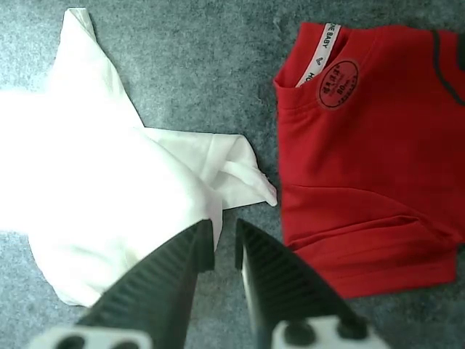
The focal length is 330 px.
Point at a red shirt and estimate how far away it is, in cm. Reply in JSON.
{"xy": [372, 131], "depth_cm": 23.3}
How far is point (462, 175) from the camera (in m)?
0.234
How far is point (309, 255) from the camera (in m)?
0.253
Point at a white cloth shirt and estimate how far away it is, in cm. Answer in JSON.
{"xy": [99, 187], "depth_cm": 22.8}
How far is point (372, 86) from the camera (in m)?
0.224
